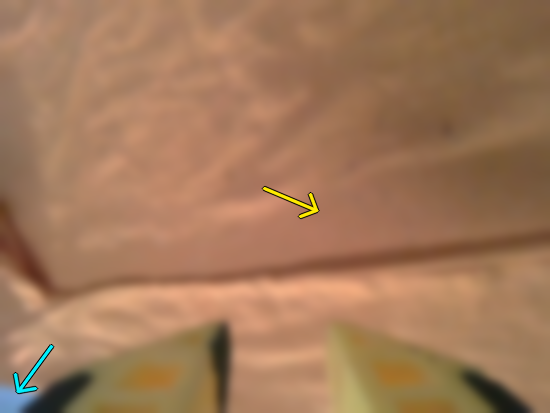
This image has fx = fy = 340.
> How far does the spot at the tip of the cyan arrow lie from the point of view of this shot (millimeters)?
It's about 362 millimeters away.
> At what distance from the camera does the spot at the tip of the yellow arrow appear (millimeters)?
That's 160 millimeters.
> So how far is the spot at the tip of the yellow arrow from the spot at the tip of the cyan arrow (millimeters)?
I'd say 408 millimeters.
